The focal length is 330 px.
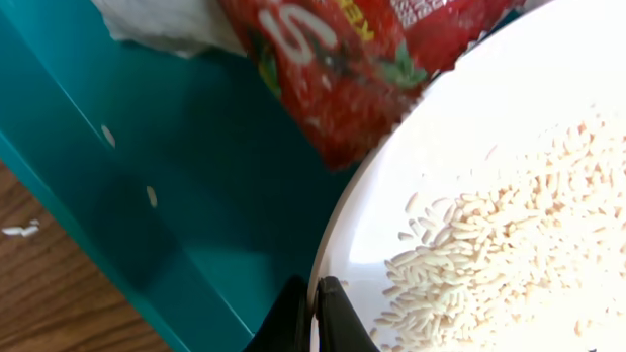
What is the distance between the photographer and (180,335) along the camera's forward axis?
0.106 metres

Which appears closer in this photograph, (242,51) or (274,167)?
(242,51)

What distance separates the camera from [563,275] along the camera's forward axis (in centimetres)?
10.2

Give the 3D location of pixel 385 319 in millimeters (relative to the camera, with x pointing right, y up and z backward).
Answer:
(25, -48, -111)

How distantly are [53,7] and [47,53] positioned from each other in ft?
0.040

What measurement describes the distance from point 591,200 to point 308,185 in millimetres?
82

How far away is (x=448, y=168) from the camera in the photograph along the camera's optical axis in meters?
0.092

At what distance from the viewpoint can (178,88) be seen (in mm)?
92

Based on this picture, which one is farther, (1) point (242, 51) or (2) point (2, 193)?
(2) point (2, 193)

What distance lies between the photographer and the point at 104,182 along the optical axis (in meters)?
0.096

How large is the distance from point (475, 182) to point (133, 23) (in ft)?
0.315

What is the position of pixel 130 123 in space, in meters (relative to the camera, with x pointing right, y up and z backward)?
(-0.053, 0.015, -0.096)

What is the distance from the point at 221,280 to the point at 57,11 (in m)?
0.093

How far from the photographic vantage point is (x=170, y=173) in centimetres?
10.1

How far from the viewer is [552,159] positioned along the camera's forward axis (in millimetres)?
91

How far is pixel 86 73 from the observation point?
91 millimetres

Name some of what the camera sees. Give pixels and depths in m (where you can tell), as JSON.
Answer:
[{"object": "teal plastic tray", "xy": [190, 184], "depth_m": 0.102}, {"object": "large flat white plate", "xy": [514, 123], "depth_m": 0.087}, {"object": "red shiny wrapper", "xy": [341, 62]}]
